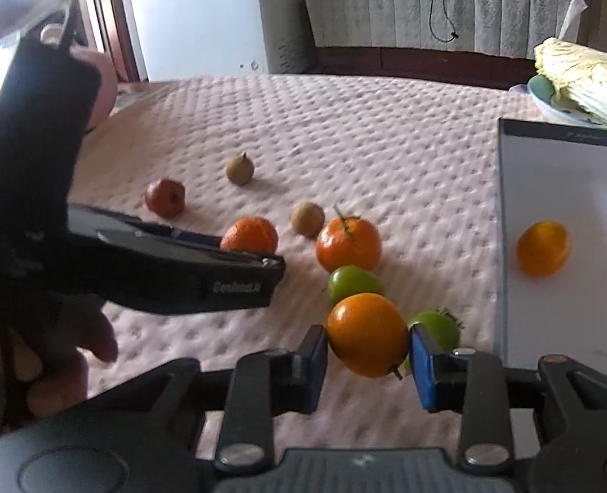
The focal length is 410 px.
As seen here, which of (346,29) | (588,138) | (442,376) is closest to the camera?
(442,376)

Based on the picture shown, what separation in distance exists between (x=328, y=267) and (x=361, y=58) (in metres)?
1.787

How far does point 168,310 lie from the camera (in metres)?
0.143

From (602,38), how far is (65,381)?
2.221 metres

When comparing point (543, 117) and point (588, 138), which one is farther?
point (543, 117)

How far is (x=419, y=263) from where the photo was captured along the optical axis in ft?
0.848

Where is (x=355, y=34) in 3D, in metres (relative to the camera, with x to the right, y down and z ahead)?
(0.214, -0.964, 1.724)

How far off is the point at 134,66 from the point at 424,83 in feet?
7.199

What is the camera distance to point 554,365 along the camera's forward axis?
0.254 ft

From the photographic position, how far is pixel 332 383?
202 mm

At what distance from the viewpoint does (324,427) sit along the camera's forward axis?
0.184 meters

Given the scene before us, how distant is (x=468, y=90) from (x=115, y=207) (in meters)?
0.426

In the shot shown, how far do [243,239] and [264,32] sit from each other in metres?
1.718

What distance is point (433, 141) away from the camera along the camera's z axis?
0.381 meters

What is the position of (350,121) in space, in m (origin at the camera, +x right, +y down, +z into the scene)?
(0.049, -0.135, 0.439)

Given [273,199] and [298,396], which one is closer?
[298,396]

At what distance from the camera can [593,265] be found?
0.222 m

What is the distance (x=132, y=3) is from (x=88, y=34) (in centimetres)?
38.6

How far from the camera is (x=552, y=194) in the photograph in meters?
0.284

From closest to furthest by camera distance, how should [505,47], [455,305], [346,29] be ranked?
[455,305] → [505,47] → [346,29]

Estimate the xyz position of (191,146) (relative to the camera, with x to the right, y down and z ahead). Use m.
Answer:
(-0.127, -0.110, 0.449)

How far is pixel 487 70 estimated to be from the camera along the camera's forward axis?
4.962 ft

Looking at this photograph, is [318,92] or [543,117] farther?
[318,92]
